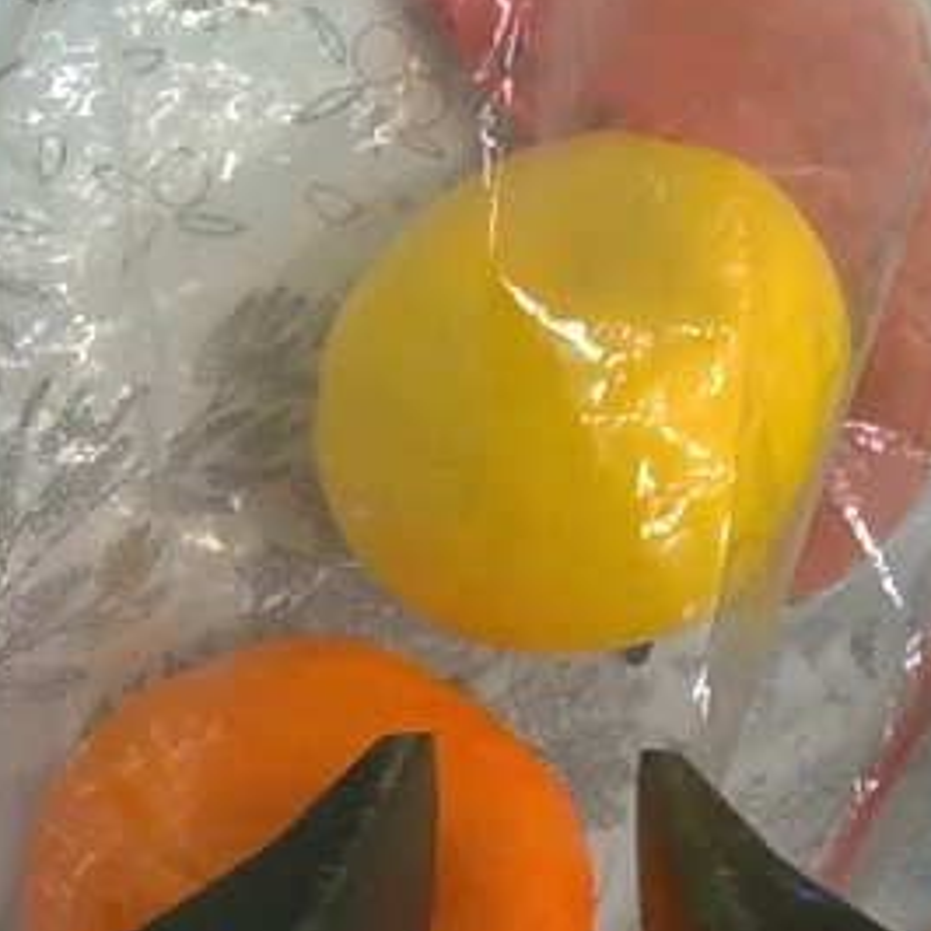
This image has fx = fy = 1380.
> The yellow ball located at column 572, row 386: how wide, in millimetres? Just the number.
70
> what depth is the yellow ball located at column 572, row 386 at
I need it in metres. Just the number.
0.168
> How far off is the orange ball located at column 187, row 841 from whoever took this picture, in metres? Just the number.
0.162
